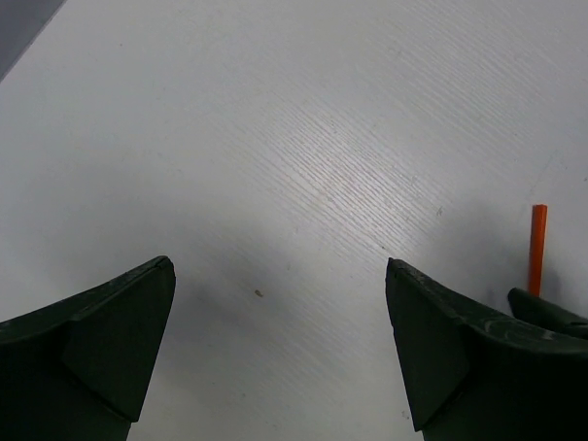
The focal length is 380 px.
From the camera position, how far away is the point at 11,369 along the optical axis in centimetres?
6.5

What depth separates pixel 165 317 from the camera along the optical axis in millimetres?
141

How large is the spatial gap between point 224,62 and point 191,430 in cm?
28.3

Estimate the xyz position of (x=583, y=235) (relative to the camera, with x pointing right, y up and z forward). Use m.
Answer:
(0.228, -0.012, 0.298)

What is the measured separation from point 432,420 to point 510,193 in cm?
24.8

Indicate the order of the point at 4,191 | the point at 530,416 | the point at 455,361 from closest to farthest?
1. the point at 530,416
2. the point at 455,361
3. the point at 4,191

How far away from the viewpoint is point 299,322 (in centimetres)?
29.2

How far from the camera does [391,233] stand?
29.3 centimetres

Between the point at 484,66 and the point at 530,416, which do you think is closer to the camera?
the point at 530,416

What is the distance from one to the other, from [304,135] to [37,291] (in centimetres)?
23.6

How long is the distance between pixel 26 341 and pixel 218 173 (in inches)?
8.98

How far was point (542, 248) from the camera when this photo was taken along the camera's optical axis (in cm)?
29.7

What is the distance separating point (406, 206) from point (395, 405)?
0.509 ft

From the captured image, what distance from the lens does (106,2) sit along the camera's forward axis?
0.939ft

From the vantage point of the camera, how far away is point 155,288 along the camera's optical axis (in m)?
0.13

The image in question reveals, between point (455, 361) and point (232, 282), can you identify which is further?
point (232, 282)

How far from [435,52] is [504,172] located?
10.7 centimetres

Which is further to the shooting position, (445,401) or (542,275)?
(542,275)

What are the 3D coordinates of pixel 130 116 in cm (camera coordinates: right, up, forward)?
(-12.4, 7.9, 28.7)

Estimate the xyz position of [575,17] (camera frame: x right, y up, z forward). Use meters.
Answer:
(0.219, 0.157, 0.296)

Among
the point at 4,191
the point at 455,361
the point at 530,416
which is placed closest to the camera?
the point at 530,416

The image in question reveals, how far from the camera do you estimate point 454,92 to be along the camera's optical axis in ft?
0.96

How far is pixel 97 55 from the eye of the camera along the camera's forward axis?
28.6cm
